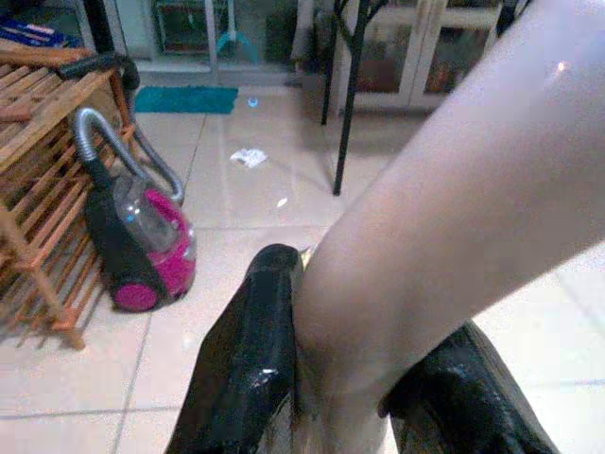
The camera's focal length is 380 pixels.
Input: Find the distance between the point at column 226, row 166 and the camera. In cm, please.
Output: 137.1 centimeters.
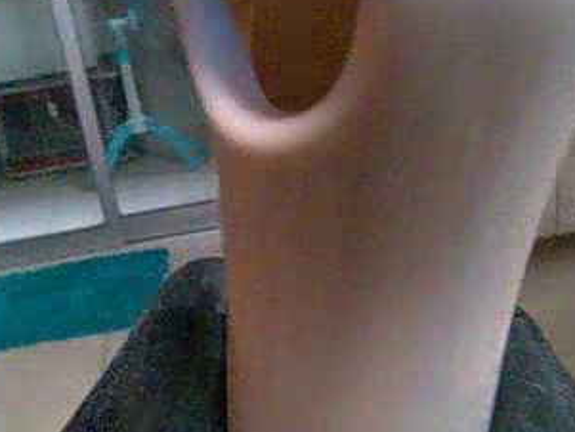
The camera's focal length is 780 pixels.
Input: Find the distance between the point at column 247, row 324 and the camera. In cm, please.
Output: 5.6 centimeters.
